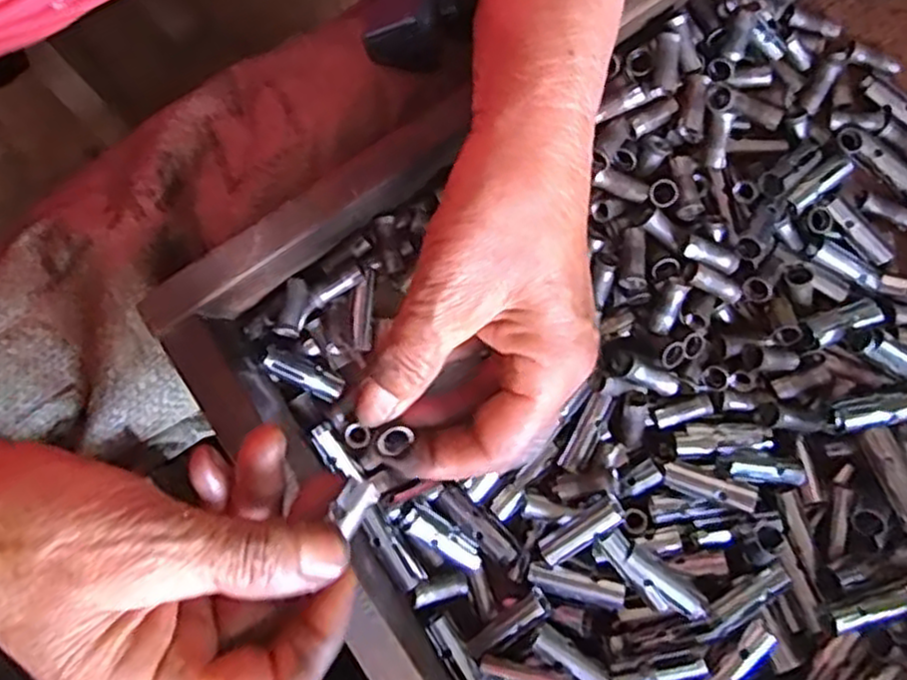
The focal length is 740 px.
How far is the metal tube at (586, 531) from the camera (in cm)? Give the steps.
Edges: (542, 557), (620, 505)
Actual size ≈ 3.8 cm
Size in pixels = sqrt((620 - 542)^2 + (557 - 505)^2) = 94 px
Distance from the camera = focal length * actual size / size in pixels = 740 * 3.8 / 94 = 29.9 cm
